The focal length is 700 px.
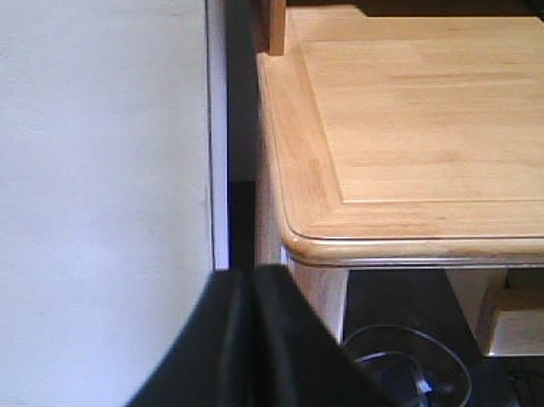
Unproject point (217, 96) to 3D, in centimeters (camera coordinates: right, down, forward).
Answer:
(-5.6, -11.0, 71.9)

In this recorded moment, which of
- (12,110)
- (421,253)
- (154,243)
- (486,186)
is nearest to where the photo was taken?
(421,253)

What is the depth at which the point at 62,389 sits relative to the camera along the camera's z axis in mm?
937

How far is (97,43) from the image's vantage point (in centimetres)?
66.8

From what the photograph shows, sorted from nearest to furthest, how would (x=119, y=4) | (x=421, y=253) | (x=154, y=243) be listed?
(x=421, y=253), (x=119, y=4), (x=154, y=243)

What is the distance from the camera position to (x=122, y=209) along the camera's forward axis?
78.3 centimetres

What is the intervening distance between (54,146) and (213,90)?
178 mm

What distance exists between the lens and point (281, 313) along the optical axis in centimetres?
9.9

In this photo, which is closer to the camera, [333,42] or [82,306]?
[333,42]

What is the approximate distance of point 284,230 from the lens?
0.47 m

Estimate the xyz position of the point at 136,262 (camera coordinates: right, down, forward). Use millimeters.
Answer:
(-158, 68, 828)

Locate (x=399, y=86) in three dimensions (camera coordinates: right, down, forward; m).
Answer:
(0.115, -0.106, 0.639)

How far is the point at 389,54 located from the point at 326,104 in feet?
0.43

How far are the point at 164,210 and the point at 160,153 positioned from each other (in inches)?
2.94

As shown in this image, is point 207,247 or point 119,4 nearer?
point 119,4

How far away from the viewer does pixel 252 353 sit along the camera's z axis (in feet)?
0.32

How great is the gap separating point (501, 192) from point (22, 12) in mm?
453

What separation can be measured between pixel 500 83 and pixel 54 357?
2.047 feet

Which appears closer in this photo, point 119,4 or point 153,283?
point 119,4

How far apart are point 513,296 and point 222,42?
36.2 cm

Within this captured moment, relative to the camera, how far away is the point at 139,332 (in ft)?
2.92

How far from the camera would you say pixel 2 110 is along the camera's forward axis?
2.305ft

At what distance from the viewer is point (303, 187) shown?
502 millimetres
